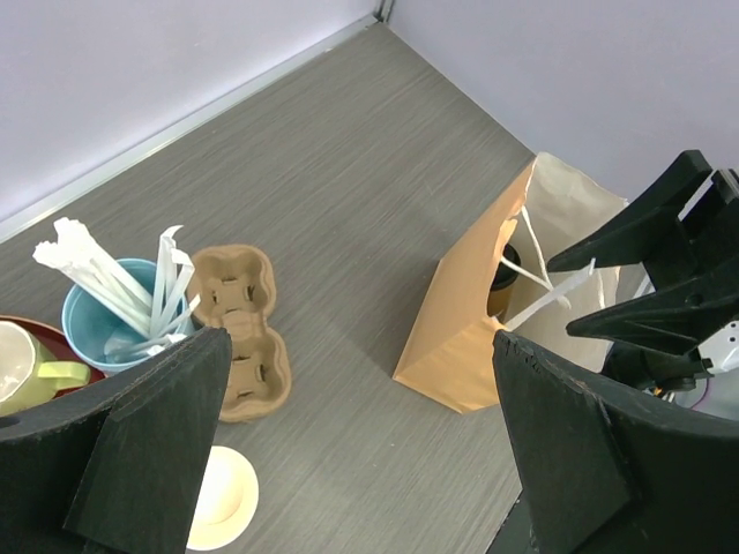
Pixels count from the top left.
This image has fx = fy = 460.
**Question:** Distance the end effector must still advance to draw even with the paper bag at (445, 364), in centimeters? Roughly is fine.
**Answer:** 16 cm

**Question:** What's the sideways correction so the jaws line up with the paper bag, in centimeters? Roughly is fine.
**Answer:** 9 cm right

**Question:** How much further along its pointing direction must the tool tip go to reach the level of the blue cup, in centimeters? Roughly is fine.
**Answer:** 17 cm

